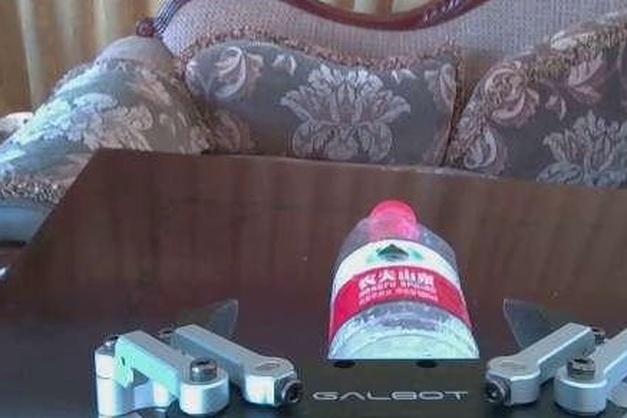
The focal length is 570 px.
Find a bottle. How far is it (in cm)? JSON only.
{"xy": [396, 290], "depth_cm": 24.7}
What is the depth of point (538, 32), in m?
1.539
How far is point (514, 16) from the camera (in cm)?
156.6
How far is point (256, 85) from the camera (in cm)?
132.0
